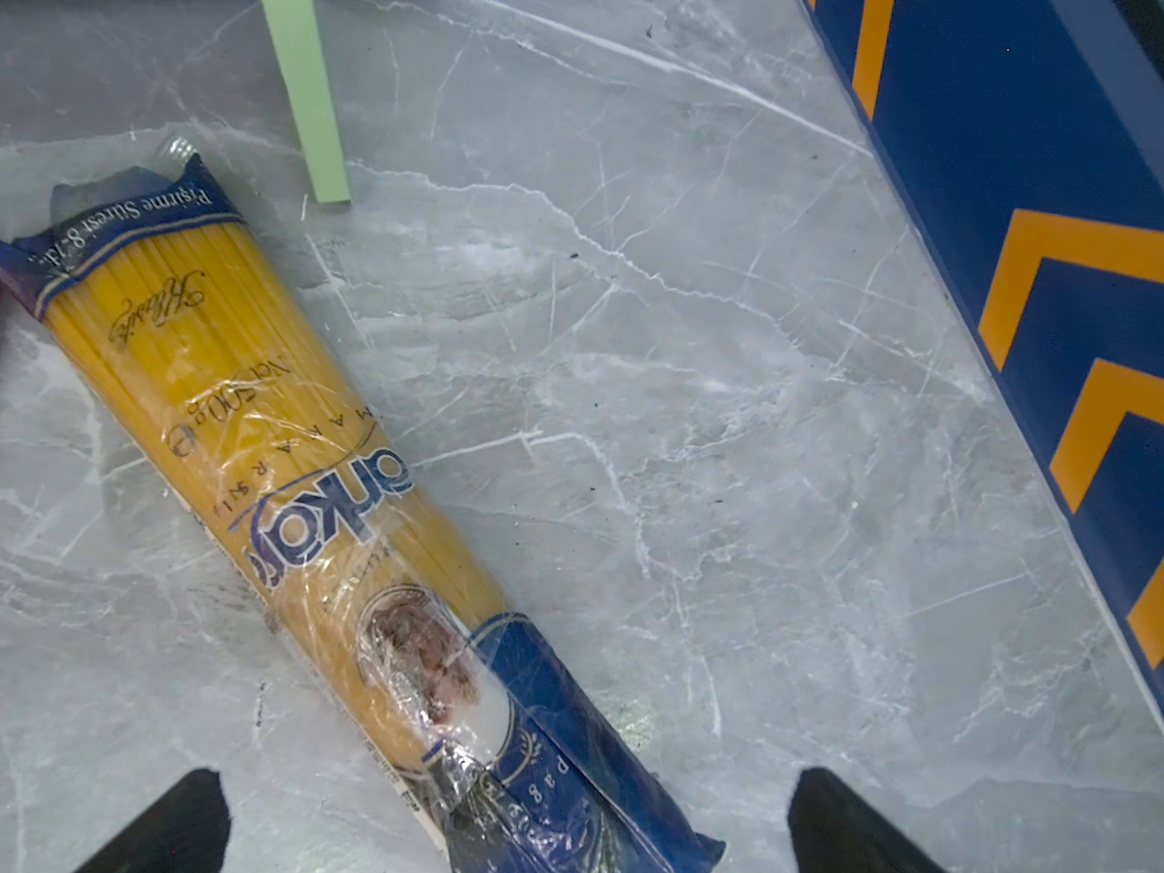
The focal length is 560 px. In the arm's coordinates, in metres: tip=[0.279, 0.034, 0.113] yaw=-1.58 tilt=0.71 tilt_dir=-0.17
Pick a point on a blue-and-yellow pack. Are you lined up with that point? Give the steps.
Blue-and-yellow pack: at (299, 515)
Where the gripper would land if lowered vertically: (475, 721)
Gap right in the image ≈ -0.054 m
Gap up in the image ≈ 0.056 m
Image right, in the arm's axes = (cos(yaw), sin(yaw)) = (cos(-1.58), sin(-1.58)) = (-0.009, -1.000)
Image up, in the arm's axes = (-sin(yaw), cos(yaw)) = (1.000, -0.009)
Move = gap right × image right + gap up × image up = -0.054 × (-0.009, -1.000) + 0.056 × (1.000, -0.009) = (0.056, 0.053) m
Goal = tip + move = (0.279, 0.034) + (0.056, 0.053) = (0.335, 0.087) m
Length of the move = √(0.056² + 0.053²) = 0.077 m
Lined up (within 0.02 m)? 0.077 ≥ 0.02, so no
